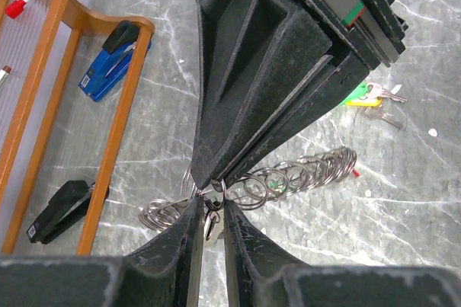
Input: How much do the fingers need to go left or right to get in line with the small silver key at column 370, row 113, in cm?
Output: right 19.9 centimetres
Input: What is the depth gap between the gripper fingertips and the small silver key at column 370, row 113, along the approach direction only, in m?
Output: 0.230 metres
